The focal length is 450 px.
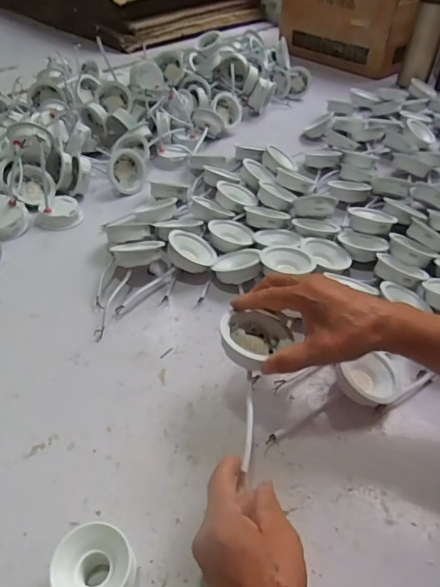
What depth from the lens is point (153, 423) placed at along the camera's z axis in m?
0.450

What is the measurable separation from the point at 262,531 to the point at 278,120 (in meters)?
0.950

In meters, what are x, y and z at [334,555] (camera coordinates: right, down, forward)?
(0.095, 0.218, 0.368)

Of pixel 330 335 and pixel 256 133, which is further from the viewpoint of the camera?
pixel 256 133

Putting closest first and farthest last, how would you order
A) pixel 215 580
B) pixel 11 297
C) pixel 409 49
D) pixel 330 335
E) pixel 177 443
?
pixel 215 580, pixel 330 335, pixel 177 443, pixel 11 297, pixel 409 49

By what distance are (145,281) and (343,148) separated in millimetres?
503

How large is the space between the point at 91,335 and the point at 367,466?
1.093 ft

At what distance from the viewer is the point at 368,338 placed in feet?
1.247

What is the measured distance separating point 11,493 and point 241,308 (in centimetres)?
26.9

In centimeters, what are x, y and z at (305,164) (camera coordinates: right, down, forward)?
(16.0, -24.2, 85.4)

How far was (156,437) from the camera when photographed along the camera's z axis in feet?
1.444

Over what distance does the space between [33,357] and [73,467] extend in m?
0.151

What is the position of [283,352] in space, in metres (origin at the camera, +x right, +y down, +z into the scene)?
(0.055, 0.051, 0.385)

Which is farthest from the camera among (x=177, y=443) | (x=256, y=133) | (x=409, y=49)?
(x=409, y=49)

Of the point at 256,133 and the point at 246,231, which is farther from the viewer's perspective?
the point at 256,133

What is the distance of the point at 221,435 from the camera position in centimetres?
44.1

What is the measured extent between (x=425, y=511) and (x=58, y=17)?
1.791 m

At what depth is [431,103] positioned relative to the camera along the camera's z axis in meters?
1.064

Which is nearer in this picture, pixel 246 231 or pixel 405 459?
pixel 405 459

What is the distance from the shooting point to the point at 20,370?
49.5 cm

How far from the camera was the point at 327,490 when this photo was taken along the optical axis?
1.331 ft

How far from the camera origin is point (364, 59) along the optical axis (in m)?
1.269

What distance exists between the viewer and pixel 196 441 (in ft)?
1.434
